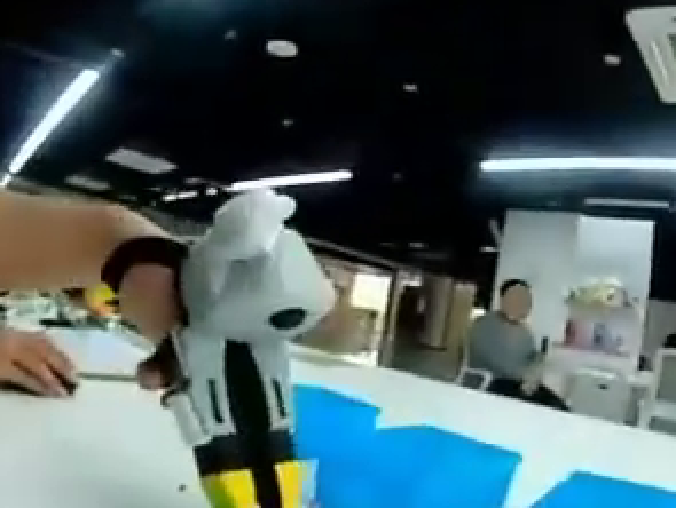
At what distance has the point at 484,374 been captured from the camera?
275.5 cm

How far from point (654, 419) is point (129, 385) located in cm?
253.3

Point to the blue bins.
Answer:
(420, 477)

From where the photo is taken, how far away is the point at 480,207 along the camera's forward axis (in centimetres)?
504.5

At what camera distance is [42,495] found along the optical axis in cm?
25.3

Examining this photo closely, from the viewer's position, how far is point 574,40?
2.340 metres

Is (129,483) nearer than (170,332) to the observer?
No

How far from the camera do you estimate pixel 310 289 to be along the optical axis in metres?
0.262

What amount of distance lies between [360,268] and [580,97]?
286.1 centimetres

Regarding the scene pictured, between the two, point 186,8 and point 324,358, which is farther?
point 186,8

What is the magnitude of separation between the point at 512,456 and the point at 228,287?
312 millimetres

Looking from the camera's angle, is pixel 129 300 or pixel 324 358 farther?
pixel 324 358

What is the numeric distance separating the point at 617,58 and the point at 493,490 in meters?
2.822

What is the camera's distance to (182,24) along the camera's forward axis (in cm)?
310.5

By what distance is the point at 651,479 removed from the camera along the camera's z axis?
19.25 inches

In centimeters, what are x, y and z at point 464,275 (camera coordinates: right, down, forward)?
(125.5, 20.6, 471.3)

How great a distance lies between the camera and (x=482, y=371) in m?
2.778

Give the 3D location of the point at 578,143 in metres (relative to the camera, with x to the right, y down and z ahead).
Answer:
(1.912, -0.933, 3.482)
